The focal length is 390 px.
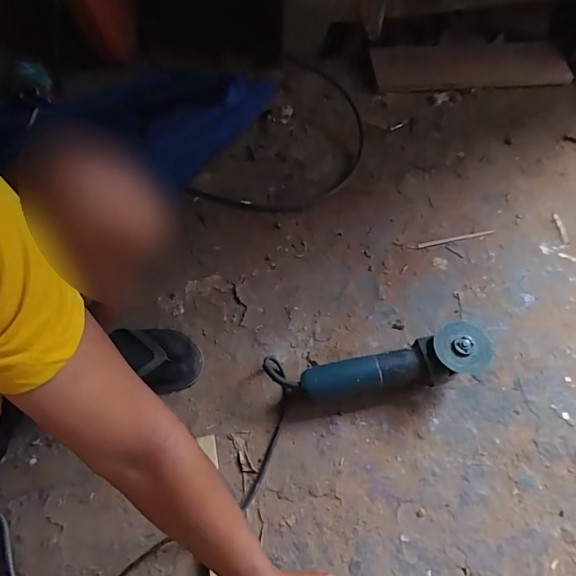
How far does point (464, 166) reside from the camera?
845 millimetres

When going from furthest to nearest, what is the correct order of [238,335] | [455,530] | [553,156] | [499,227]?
[553,156]
[499,227]
[238,335]
[455,530]

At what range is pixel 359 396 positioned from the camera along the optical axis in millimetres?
630

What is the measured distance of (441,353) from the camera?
57.6 centimetres

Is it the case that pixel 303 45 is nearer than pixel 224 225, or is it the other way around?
pixel 224 225

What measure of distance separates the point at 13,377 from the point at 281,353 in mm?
458

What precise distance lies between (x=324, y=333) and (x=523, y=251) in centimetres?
42.6

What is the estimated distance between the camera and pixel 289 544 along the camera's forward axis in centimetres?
55.0

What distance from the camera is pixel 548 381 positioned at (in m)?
0.638

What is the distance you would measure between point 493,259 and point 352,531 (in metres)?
0.537

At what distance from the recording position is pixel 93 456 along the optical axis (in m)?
0.331

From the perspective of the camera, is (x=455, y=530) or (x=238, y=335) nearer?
(x=455, y=530)

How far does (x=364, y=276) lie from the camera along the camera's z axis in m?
0.737

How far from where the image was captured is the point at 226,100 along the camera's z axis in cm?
85.9

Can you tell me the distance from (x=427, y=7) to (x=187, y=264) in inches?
28.72

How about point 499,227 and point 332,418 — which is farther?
point 499,227

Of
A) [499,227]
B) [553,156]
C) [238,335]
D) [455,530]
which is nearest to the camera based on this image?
[455,530]

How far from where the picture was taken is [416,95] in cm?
93.7

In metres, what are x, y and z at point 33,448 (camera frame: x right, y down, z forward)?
(-0.393, 0.248, 0.604)

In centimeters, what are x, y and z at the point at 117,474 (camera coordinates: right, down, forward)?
(-15.2, 16.6, 34.8)

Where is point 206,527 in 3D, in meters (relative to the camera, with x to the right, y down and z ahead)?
(-0.079, 0.232, 0.379)

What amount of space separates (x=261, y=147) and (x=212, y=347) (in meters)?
0.469

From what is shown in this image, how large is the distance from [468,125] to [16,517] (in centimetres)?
113.0
